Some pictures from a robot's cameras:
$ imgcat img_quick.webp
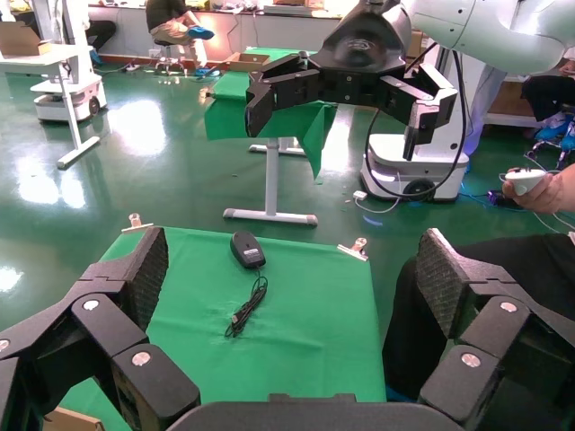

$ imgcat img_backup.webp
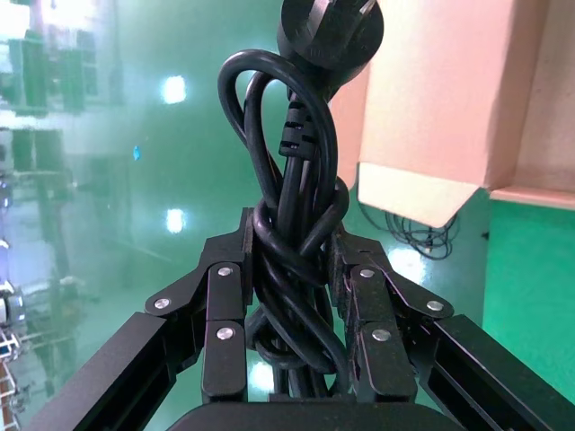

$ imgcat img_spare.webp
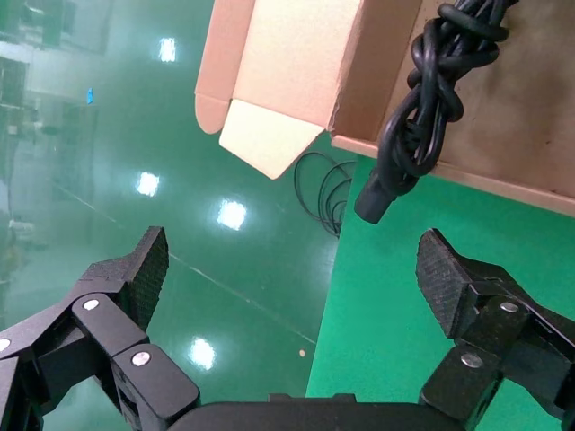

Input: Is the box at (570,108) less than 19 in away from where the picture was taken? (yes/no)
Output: Yes.
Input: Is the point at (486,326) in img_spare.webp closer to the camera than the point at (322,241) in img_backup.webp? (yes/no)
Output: Yes.
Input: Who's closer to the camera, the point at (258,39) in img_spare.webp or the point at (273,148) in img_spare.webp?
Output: The point at (273,148) in img_spare.webp.
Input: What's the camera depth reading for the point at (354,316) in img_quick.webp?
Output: 32 in.
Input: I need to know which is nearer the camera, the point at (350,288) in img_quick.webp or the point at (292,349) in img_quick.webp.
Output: The point at (292,349) in img_quick.webp.
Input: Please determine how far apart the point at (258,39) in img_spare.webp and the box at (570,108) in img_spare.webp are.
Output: 8 in.
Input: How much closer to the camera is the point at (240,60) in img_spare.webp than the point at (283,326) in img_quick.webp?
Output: 17 in.
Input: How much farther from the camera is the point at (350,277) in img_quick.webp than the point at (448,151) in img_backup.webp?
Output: 22 in.
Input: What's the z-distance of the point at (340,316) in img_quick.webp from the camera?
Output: 31 in.
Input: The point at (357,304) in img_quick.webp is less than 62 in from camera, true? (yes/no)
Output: Yes.
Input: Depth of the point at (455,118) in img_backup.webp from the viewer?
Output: 13 in.
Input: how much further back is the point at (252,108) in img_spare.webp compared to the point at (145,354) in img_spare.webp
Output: 9 in.
